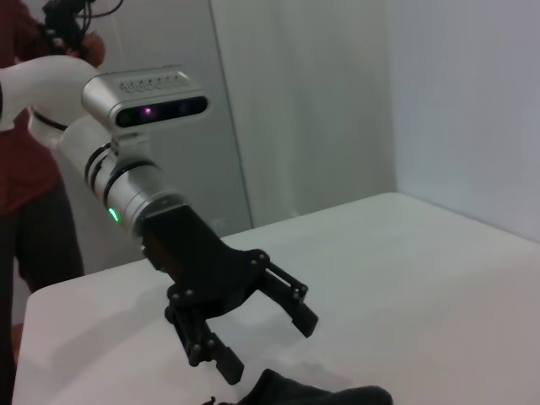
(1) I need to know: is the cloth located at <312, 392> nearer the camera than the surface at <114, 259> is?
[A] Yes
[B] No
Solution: [A] Yes
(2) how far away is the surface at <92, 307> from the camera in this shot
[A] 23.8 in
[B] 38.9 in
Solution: [A] 23.8 in
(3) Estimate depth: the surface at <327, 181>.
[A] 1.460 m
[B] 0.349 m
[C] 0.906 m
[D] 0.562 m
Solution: [A] 1.460 m
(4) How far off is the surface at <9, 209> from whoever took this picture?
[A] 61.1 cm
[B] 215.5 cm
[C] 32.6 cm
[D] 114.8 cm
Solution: [D] 114.8 cm
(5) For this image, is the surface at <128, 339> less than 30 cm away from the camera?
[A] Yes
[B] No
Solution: [B] No
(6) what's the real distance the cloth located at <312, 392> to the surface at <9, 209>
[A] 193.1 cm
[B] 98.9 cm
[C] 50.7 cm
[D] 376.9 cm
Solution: [B] 98.9 cm
